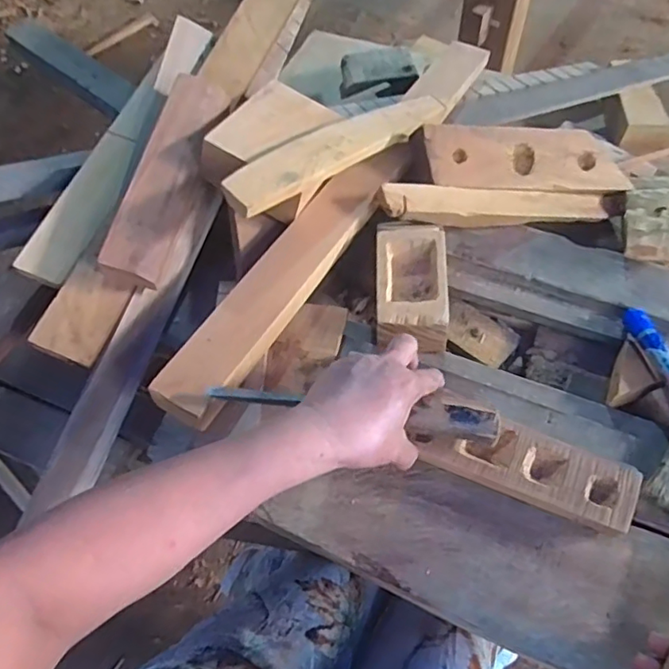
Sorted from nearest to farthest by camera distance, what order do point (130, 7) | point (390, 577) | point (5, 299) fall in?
point (390, 577), point (5, 299), point (130, 7)

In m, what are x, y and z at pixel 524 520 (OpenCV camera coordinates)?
(0.156, 0.152, 0.450)

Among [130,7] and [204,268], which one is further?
[130,7]

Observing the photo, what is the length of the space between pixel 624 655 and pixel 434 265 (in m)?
0.355

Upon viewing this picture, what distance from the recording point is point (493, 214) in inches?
22.98

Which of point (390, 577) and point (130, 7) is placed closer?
point (390, 577)

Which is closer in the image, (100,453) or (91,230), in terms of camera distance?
(100,453)

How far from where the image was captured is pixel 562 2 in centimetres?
219.8

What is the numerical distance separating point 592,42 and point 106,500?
2.349 meters

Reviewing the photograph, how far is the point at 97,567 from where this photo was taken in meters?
0.301

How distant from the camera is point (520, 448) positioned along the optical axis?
0.450 m

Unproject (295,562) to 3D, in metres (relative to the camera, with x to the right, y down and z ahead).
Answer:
(-0.038, 0.230, 0.561)

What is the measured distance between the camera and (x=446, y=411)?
433 millimetres

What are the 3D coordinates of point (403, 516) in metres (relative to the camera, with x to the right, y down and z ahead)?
(0.057, 0.152, 0.462)

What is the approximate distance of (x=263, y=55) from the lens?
2.144ft

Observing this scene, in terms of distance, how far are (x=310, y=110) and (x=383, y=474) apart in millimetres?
384

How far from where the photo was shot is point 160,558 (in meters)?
0.323

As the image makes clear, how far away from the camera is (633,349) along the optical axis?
52.5cm

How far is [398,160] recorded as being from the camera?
2.001 ft

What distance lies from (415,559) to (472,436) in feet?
0.359

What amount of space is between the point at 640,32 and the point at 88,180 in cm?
224.5

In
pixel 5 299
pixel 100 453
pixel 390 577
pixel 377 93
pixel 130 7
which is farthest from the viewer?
pixel 130 7

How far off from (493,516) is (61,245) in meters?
0.461
